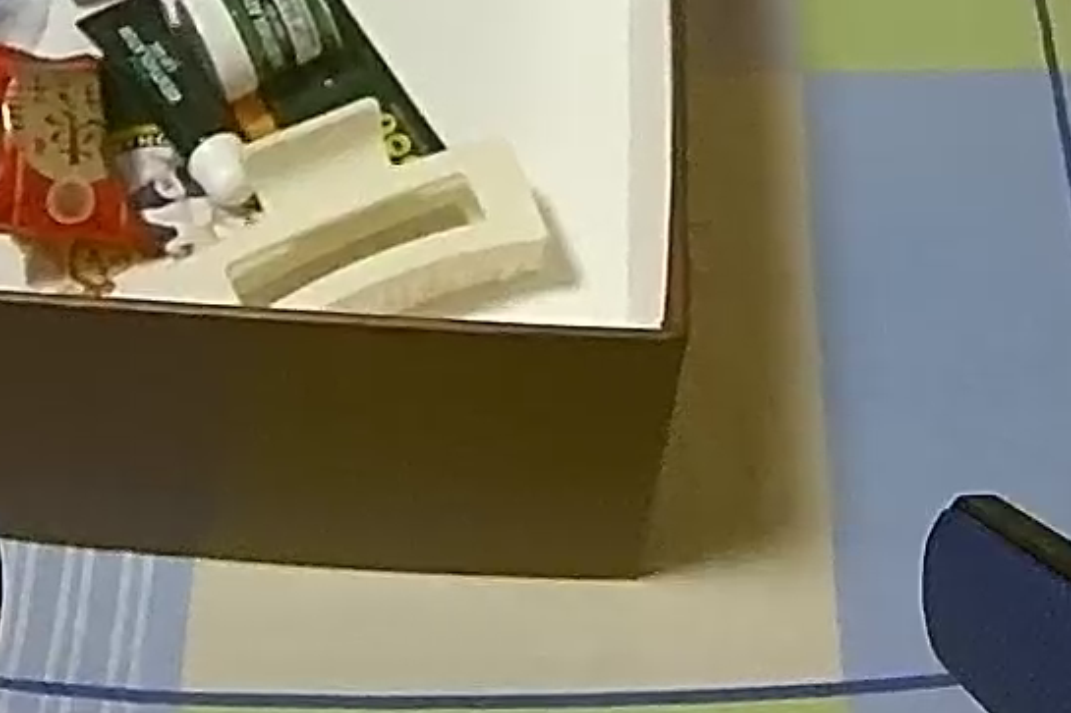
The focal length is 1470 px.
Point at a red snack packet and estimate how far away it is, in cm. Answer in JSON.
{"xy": [44, 183], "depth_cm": 35.2}
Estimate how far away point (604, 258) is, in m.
0.363
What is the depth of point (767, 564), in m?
0.317
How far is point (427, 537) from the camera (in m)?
0.300
